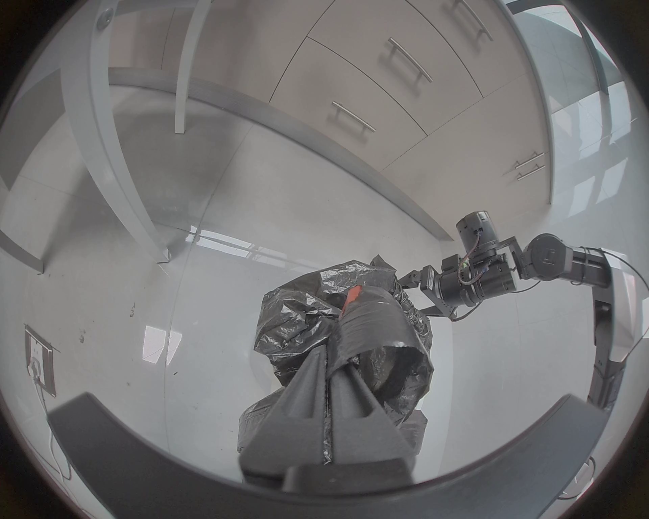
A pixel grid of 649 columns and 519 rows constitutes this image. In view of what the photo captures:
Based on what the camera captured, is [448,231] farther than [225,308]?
Yes

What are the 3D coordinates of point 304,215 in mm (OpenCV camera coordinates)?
(-56, -126, 494)

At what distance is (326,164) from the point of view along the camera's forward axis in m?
0.630

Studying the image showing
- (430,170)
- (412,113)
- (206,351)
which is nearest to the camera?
(206,351)

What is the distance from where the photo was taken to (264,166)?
1.532 ft

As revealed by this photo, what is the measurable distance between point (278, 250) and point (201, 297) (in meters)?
0.203

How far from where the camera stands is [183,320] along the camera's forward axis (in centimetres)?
25.8

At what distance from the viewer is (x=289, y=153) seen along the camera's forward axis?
53.9 centimetres

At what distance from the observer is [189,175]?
335 millimetres

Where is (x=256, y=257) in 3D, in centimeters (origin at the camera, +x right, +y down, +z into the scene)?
(-15.2, -0.3, 38.1)

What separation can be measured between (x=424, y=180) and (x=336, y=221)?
417mm

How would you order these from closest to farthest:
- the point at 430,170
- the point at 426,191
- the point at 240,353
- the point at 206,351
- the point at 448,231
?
the point at 206,351 → the point at 240,353 → the point at 430,170 → the point at 426,191 → the point at 448,231

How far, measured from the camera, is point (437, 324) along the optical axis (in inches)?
30.70

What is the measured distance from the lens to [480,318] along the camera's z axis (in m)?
0.733

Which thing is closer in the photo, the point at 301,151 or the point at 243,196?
the point at 243,196

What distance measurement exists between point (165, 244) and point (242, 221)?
0.178 m

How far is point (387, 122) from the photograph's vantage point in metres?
0.429

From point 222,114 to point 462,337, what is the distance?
4.999 feet

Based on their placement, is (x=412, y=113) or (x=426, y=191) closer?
(x=412, y=113)

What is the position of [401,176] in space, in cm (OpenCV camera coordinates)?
(30.8, -32.7, 61.7)

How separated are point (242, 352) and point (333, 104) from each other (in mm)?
643

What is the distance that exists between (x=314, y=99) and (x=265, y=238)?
1.371 ft

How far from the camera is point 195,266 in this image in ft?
0.987
